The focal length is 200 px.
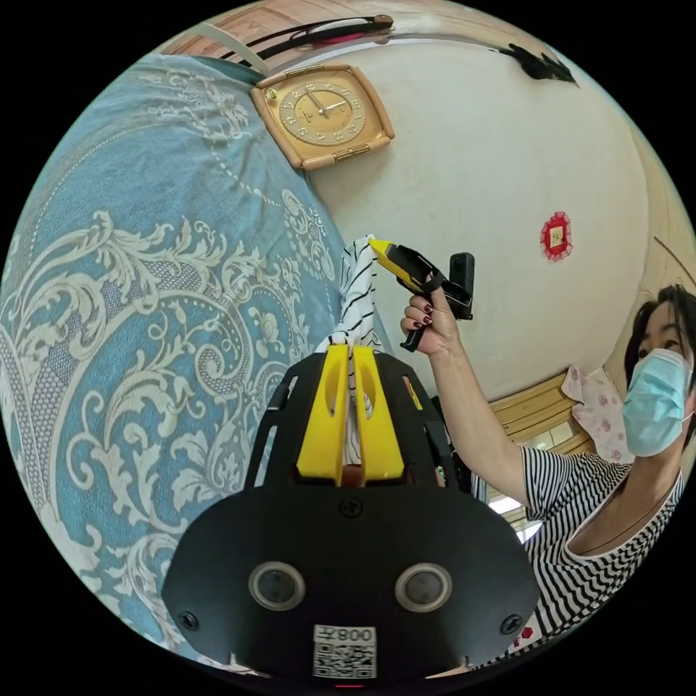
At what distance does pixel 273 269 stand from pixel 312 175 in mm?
691

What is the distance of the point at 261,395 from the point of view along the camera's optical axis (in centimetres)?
20.8

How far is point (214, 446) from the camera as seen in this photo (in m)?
0.135

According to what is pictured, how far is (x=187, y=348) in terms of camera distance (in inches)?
5.43

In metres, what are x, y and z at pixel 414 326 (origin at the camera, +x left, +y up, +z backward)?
(-0.100, 0.043, -0.304)

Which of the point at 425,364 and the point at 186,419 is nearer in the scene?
the point at 186,419

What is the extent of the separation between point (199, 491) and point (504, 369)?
2158mm

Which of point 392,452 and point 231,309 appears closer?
point 392,452

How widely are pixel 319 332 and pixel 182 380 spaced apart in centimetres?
28.8

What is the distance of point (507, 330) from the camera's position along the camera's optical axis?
4.127 ft

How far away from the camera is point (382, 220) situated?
799mm

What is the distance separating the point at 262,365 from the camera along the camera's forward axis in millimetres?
224

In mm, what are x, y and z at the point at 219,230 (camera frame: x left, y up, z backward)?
(165, 156, -195)

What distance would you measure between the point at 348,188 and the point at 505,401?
97.37 inches

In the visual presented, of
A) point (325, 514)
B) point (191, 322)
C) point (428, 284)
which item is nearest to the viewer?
point (325, 514)

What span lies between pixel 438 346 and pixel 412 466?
283 millimetres

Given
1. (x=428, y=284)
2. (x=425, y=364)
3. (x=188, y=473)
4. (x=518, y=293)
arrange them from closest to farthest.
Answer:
(x=188, y=473), (x=428, y=284), (x=518, y=293), (x=425, y=364)

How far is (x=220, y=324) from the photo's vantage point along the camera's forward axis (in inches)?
7.02

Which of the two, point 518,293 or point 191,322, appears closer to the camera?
point 191,322

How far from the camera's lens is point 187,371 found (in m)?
0.133

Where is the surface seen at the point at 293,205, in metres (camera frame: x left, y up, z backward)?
(0.149, 0.389, -0.435)

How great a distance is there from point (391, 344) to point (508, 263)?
2.972 ft

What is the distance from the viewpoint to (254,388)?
20.2cm
